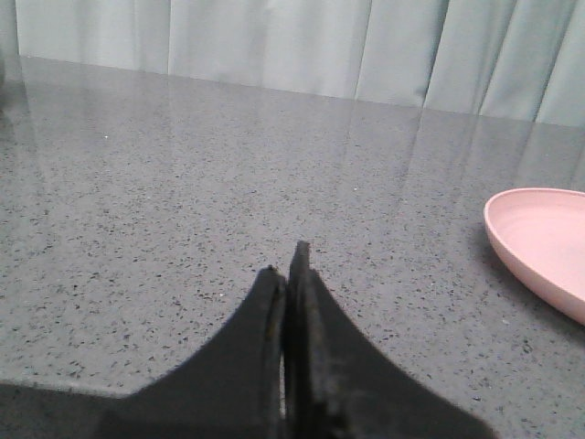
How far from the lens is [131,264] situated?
10.29 inches

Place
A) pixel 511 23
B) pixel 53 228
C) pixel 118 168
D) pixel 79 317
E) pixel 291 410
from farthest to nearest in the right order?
pixel 511 23, pixel 118 168, pixel 53 228, pixel 79 317, pixel 291 410

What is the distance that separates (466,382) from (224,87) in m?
0.612

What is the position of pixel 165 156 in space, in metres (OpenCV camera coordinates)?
(-0.119, -0.040, 0.420)

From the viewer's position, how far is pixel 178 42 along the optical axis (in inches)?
28.96

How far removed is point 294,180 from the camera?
0.403 meters

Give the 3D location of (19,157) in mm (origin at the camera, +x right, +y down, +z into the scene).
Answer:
(-231, -35, 381)

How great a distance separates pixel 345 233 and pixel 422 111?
47.5 cm

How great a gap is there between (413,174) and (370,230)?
0.147m

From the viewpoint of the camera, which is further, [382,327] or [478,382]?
[382,327]

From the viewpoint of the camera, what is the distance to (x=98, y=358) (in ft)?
0.645

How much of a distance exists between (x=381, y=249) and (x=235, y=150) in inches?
8.34

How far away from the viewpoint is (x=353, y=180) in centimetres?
41.9

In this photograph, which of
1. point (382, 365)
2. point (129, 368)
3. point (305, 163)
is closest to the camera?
point (382, 365)

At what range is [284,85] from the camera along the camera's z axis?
29.89 inches

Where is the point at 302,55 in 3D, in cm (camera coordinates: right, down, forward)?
(1.4, -23.6, 73.7)

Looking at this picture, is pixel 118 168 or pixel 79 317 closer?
pixel 79 317

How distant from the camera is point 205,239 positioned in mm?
296

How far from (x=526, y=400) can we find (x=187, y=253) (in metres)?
0.194

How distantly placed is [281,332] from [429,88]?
27.95 inches

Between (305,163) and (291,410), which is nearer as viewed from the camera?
(291,410)

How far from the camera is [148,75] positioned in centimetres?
73.9

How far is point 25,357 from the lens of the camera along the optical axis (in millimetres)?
193
